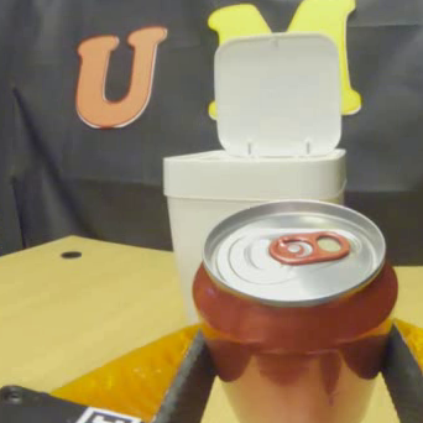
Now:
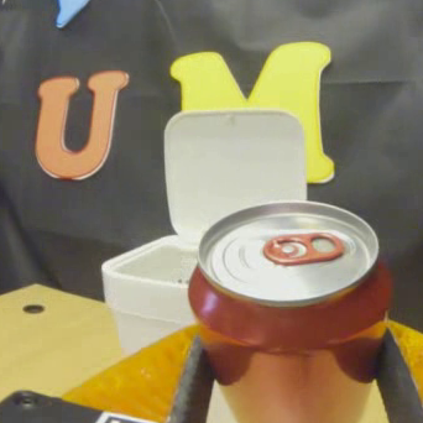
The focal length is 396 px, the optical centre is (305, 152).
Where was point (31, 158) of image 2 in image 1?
[71, 112]
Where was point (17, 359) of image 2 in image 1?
[54, 297]
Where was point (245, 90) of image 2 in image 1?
[279, 37]
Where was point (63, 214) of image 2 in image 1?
[102, 161]
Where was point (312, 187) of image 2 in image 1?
[343, 118]
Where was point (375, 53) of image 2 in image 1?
[394, 2]
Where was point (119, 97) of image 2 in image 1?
[158, 49]
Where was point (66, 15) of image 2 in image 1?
out of view
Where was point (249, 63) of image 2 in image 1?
[281, 12]
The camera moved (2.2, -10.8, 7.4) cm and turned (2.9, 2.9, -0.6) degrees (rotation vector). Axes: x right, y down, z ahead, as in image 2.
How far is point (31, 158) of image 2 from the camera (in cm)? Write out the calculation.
Match in image 1: (71, 112)
Lens distortion: too large to triangulate
Depth by eye ~ 89.3 cm
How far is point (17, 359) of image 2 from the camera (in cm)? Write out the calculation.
Match in image 1: (54, 297)
Lens distortion: too large to triangulate
Depth by eye ~ 48.3 cm
